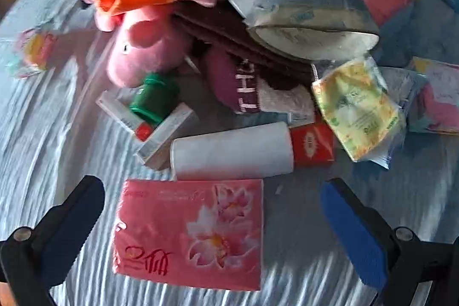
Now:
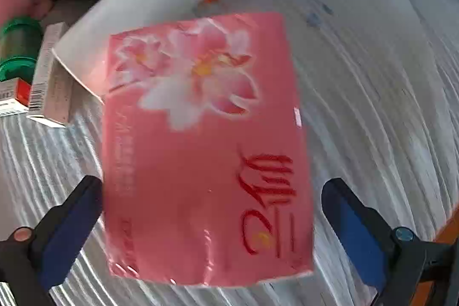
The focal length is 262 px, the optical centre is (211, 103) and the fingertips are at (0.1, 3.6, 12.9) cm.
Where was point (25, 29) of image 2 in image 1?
[165, 91]
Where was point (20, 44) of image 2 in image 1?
[157, 102]
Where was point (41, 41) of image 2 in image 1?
[172, 111]
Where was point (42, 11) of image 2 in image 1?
[187, 71]
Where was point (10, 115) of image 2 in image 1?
[126, 128]
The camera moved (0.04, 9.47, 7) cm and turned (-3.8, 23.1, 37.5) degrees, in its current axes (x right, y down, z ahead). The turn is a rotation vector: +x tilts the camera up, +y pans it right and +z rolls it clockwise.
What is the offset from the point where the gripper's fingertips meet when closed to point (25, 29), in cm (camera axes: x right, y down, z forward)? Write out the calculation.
In image 1: (165, 91)
Lens distortion: too large to triangulate
Depth by eye ≈ 15.8 cm
Right of the camera ≈ -14.3 cm
Down from the camera ≈ -5.7 cm
Offset = (right, down, depth) - fingertips = (-14.3, -5.7, 15.8) - (0.1, 3.6, 12.9) = (-14.4, -9.3, 2.9) cm
Would the fingertips close on that exact spot? no
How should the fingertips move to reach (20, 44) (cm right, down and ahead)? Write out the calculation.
In image 1: (157, 102)
Lens distortion: too large to triangulate
Depth by eye ≈ 15.2 cm
Right of the camera ≈ -14.1 cm
Down from the camera ≈ -4.4 cm
Offset = (right, down, depth) - fingertips = (-14.1, -4.4, 15.2) - (0.1, 3.6, 12.9) = (-14.2, -8.0, 2.3) cm
Would the fingertips close on that exact spot? no
